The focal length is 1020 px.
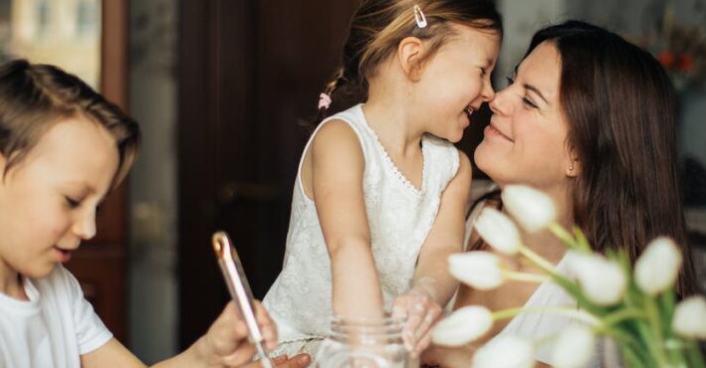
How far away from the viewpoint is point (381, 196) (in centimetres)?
174

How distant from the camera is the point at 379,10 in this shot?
1761 mm

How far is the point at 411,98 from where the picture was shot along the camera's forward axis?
1749mm

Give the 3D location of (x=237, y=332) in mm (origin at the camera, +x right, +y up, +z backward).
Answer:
(-139, -180, -1231)

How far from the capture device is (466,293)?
6.13 ft

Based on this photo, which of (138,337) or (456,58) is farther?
(138,337)

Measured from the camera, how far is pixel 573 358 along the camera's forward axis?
31.3 inches

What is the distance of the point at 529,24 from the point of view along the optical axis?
3633 millimetres

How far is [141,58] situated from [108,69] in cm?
67

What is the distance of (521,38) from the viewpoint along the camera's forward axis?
142 inches

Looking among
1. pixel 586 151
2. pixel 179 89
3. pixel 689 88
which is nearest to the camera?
pixel 586 151

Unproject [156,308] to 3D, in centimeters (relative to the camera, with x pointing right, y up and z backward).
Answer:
(-69, -44, -360)

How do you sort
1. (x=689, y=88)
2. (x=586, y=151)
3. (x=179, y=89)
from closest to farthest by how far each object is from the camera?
(x=586, y=151)
(x=689, y=88)
(x=179, y=89)

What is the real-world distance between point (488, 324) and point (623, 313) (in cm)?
12

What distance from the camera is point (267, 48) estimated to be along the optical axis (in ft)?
11.3

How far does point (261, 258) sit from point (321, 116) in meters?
1.67

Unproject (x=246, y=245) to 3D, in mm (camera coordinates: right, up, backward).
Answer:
(-359, -207, -3448)

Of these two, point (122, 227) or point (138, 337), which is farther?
point (138, 337)

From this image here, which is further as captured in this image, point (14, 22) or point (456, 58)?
point (14, 22)

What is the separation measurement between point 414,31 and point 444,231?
35 cm

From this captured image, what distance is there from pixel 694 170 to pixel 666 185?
3.20ft

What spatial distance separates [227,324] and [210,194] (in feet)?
7.31

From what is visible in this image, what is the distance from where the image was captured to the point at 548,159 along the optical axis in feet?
5.71
